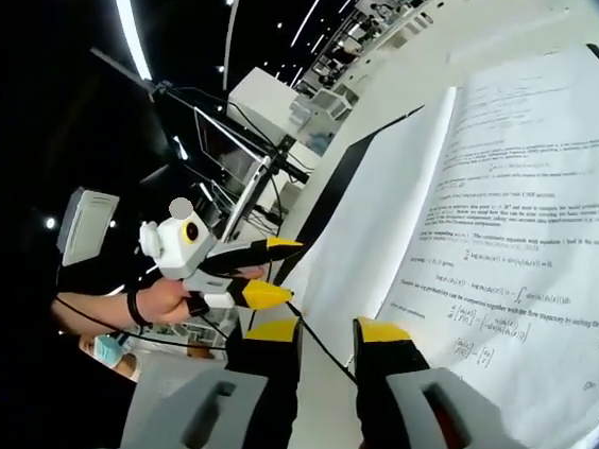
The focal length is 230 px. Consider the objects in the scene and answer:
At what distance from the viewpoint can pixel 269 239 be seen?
298mm

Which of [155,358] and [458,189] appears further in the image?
[155,358]

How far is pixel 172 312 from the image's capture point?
0.265m

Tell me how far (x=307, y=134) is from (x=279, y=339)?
173.26 inches

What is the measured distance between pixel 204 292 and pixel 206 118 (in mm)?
463

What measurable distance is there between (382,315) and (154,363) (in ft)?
1.131

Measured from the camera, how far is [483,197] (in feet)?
0.328

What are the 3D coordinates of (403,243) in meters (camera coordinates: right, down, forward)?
(0.076, 0.014, 0.153)

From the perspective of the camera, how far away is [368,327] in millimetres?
91

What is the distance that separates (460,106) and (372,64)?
2.530 metres

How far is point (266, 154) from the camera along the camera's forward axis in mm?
587

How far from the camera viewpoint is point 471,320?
0.248ft

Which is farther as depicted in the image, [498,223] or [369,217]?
[369,217]

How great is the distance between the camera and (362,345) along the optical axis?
0.252 feet

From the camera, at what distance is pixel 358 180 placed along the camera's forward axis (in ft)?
1.011

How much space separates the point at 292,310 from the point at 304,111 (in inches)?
150.55

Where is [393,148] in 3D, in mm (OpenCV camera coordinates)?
(119, -99, 258)

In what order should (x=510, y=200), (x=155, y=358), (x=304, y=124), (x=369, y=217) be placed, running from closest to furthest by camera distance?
(x=510, y=200)
(x=369, y=217)
(x=155, y=358)
(x=304, y=124)

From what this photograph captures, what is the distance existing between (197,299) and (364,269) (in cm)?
21.3

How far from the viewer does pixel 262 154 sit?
57.9 cm

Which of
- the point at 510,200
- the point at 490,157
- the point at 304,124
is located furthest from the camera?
the point at 304,124

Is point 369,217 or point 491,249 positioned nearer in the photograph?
point 491,249

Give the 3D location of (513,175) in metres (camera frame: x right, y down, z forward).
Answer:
(0.123, -0.029, 0.083)
